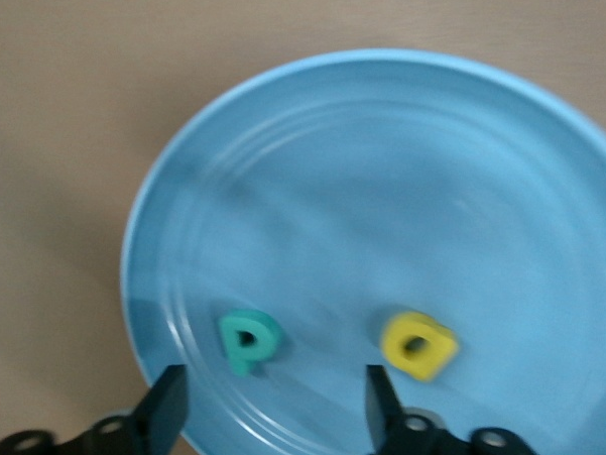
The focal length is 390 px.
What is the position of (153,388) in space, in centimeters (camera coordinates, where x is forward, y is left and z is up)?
(13.2, 5.1, -5.5)

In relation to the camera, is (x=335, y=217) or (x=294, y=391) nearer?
(x=335, y=217)

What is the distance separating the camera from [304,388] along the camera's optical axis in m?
0.179

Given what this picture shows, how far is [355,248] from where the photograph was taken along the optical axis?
15.6 cm

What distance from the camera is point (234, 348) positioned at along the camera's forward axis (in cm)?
17.5

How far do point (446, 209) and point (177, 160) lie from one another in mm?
99

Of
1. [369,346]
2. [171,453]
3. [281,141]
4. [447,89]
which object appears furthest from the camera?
[171,453]

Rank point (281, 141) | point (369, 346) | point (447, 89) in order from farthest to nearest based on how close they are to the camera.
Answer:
point (369, 346) → point (281, 141) → point (447, 89)

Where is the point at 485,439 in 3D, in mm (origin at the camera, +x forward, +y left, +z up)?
(100, -47, -55)

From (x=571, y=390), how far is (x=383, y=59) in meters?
0.139

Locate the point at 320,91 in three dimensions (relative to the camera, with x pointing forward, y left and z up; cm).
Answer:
(12.9, -0.6, 4.5)

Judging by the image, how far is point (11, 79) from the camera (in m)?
0.169

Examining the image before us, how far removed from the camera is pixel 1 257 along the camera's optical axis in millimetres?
201

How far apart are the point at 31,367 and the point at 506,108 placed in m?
0.268

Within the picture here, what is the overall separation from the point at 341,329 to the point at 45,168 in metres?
0.153

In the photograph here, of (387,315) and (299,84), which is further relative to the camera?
(387,315)

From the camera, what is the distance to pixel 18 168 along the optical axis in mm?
182

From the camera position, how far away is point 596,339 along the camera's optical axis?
0.138 metres

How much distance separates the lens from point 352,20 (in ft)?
0.443

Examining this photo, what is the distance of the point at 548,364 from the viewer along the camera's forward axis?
149 mm

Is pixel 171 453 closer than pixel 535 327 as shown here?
No

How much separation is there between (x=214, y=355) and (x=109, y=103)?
12.0cm

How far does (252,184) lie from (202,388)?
0.099 metres
